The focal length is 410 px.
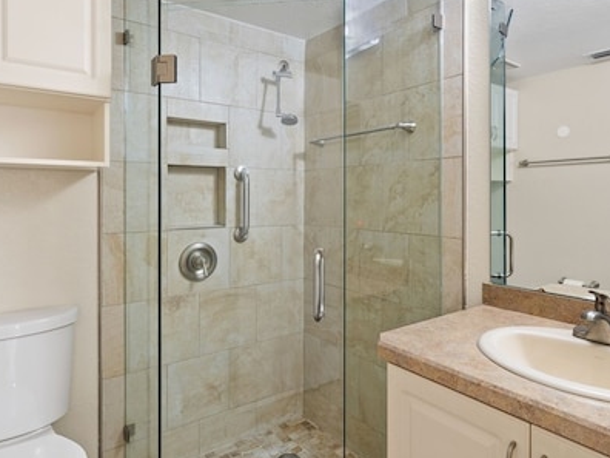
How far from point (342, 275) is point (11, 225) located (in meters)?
1.39

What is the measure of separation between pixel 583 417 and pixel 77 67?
6.14 feet

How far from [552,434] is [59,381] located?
5.54 feet

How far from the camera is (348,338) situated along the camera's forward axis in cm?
190

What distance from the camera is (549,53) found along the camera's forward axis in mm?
1401

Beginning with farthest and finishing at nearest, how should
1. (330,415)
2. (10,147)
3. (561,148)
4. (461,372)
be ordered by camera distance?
(330,415) → (10,147) → (561,148) → (461,372)

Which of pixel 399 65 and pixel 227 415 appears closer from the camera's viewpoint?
pixel 399 65

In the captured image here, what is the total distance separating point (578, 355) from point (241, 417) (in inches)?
61.4

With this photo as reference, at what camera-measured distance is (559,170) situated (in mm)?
1415

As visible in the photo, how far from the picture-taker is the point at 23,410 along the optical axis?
5.23ft

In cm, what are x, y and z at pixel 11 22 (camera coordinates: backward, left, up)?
(-142, 102, 72)

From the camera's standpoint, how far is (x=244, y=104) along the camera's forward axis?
6.19 ft

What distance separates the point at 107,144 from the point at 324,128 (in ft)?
3.04

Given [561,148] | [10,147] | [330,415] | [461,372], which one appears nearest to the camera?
[461,372]

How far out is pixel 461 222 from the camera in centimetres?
168

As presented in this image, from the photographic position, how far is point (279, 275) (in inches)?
82.4

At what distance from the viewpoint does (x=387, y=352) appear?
1230 millimetres

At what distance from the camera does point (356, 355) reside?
187cm

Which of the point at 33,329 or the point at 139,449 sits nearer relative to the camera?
the point at 33,329

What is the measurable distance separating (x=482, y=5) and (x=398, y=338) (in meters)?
1.35

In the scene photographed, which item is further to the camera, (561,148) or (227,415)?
(227,415)

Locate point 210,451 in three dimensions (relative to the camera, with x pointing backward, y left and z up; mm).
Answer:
(-2010, 435, -1028)

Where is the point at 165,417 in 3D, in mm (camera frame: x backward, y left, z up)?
(-1844, 592, -798)
